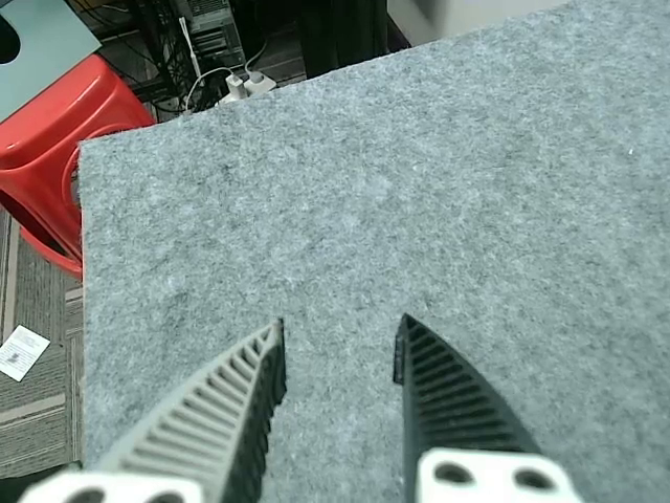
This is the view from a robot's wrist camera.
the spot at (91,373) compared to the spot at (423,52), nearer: the spot at (91,373)
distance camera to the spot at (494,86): 266 millimeters
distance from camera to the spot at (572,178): 232 millimeters
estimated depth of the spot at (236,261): 225 millimeters
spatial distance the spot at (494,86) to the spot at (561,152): 56 millimeters
